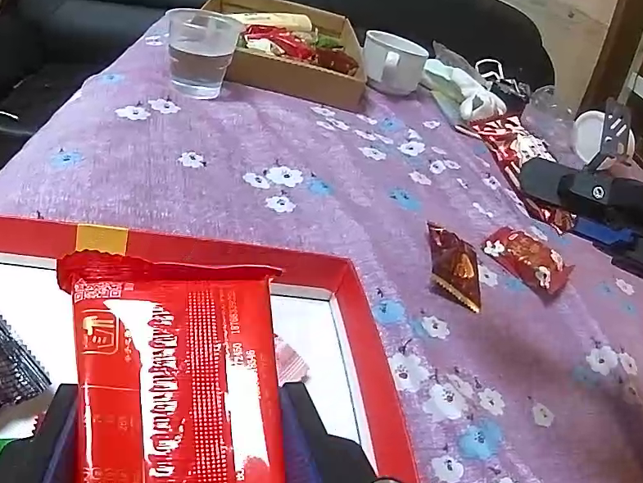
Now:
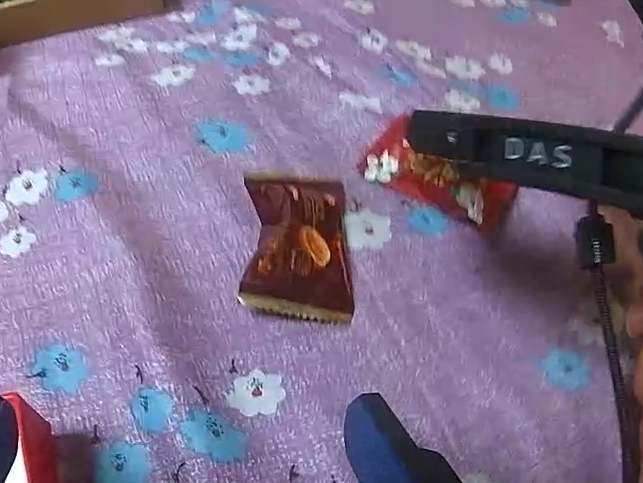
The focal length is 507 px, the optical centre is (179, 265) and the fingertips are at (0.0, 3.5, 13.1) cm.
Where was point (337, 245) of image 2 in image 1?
[476, 272]
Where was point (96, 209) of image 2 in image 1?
[342, 205]
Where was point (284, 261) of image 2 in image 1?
[453, 266]
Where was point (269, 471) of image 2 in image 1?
[444, 364]
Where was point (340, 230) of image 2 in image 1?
[476, 266]
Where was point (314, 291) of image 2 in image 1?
[465, 288]
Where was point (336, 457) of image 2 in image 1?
[476, 369]
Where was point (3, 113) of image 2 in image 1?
[253, 124]
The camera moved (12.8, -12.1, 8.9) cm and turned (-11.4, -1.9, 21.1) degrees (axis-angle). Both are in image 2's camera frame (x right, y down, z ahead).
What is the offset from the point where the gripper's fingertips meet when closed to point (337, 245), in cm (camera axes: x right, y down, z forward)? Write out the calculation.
In image 1: (476, 272)
Lens distortion: too large to triangulate
Estimated depth ~ 19.8 cm
Right of the camera ~ 6.4 cm
Down from the camera ~ -0.8 cm
From the fingertips = (right, down, depth) - fingertips = (6.4, -0.8, 19.8) - (0.0, 3.5, 13.1) = (6.4, -4.3, 6.7) cm
Is that point where the fingertips would close? no
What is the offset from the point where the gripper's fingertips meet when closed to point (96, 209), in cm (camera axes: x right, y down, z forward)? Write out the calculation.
In image 1: (342, 205)
Lens distortion: small
Without the rotation = (342, 205) rotated by (11.4, 1.9, -21.1) degrees = (316, 37)
Disparity in x = 316 - 96 = 220 px
Pixels from centre = 316 - 179 = 137 px
Depth = (focal length * move right - pixels from centre * move ahead) / disparity = (507 * 12.8 - 137 * 8.9) / 220 = (6489.6 - 1219.3) / 220 = 5270.3 / 220 = 24.0 cm
Right of the camera = (x - centre x) * depth / focal length = (96 - 179) * 24.0 / 507 = -3.9 cm
Down from the camera = (y - centre y) * depth / focal length = (209 - 265) * 24.0 / 507 = -2.7 cm
From the fingertips = (right, down, depth) - fingertips = (-3.9, -2.7, 24.0) - (0.0, 3.5, 13.1) = (-3.9, -6.2, 10.9) cm
Is that point where the fingertips would close? no
